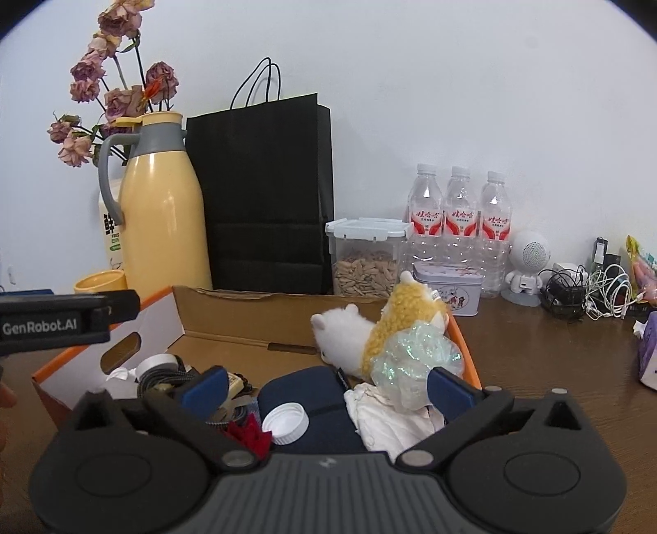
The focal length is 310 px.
How much further from the lens than the dark blue pouch at (311, 394) is point (296, 359)?
=> 12.2 cm
How much further from the lens than the white bottle cap at (285, 423) is point (560, 285)?
=> 27.6 cm
How much further from the lens than the plush toy at (369, 328) is the cardboard box at (230, 316)?
=> 7.1 cm
How much further from the lens than point (261, 443) is point (156, 248)?
=> 20.7 cm
How much further from the lens than point (125, 374) is point (121, 85)?
=> 26.5 cm
What's the depth to point (197, 354)?
=> 33.9 cm
If you measured straight from the plush toy at (369, 328) to the cardboard box at (230, 316) with a ruler, what would you get?
=> 17.3 cm
